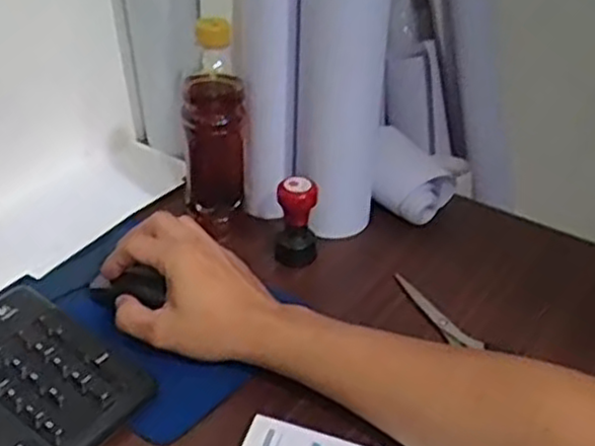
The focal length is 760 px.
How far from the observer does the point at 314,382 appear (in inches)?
20.38

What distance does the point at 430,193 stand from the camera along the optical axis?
0.710 m

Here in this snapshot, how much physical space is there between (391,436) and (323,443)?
45 millimetres

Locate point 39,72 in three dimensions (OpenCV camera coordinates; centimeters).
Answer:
(-25.5, -14.9, 74.6)

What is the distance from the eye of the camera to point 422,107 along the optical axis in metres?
0.878

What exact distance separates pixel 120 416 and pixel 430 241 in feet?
1.148

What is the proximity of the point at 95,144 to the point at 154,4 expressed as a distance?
0.169 m

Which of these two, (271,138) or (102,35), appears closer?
(271,138)

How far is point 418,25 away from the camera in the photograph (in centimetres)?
98.6

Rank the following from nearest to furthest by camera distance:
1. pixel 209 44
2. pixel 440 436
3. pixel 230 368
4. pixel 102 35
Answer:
pixel 440 436 → pixel 230 368 → pixel 209 44 → pixel 102 35

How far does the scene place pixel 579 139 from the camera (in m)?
0.887

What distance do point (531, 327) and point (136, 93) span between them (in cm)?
45.8

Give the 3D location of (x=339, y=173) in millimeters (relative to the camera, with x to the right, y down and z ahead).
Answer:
(38, -45, 699)

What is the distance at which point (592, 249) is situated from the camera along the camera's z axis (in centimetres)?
67.1

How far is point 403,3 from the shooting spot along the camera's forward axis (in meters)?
0.955

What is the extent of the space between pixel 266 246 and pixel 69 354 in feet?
0.684

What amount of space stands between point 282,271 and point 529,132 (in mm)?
443

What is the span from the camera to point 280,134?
0.682 m

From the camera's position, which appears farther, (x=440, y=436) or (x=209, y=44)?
(x=209, y=44)

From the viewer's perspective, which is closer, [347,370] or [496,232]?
[347,370]

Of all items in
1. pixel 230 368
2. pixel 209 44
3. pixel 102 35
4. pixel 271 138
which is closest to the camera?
pixel 230 368

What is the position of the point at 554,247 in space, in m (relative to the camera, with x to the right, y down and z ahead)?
(0.233, 0.023, 0.686)

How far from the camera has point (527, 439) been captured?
450mm
